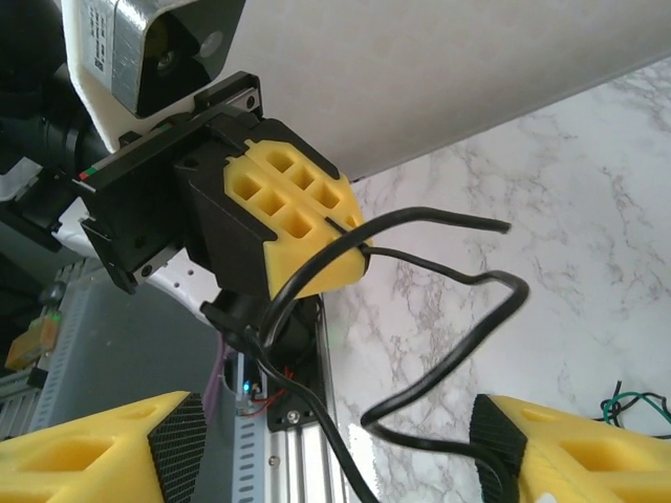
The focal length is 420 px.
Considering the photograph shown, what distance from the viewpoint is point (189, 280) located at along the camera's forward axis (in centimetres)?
41.1

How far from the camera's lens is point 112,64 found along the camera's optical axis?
0.13 m

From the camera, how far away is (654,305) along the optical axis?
384 millimetres

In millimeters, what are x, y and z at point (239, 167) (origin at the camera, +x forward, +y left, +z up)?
(159, 37, 34)

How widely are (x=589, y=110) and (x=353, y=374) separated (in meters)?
0.46

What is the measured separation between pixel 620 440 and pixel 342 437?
0.40 metres

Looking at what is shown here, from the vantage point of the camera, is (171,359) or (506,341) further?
(171,359)

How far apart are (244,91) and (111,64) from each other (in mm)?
72

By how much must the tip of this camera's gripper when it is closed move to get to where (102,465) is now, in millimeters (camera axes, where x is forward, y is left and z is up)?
(-31, 36, 3)

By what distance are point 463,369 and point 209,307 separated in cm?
26.4

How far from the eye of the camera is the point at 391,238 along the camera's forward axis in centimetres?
55.8

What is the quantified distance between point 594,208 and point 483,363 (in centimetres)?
22.2

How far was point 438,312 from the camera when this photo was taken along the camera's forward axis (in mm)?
468

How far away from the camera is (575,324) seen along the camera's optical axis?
40.3cm

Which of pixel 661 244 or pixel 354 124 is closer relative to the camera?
pixel 661 244

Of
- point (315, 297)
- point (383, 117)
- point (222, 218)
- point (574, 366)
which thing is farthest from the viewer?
point (383, 117)

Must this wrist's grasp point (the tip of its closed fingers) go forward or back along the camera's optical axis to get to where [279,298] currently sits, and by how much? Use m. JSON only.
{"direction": "forward", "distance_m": 0.063}

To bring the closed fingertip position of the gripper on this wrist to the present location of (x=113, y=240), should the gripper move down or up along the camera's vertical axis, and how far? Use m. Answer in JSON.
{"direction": "up", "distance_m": 0.041}

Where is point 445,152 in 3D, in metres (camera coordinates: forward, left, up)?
(0.609, -0.161, 0.151)

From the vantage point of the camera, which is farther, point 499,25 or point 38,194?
point 499,25

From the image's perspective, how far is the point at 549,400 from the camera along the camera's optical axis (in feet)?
1.23

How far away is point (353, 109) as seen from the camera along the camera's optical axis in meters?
0.62

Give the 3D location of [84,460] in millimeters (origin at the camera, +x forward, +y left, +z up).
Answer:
(73, 44, -36)

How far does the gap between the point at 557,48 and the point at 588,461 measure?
2.178ft

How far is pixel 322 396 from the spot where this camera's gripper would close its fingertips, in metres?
0.39

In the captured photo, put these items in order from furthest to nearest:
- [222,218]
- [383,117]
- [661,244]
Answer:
[383,117], [661,244], [222,218]

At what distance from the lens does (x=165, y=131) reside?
0.16m
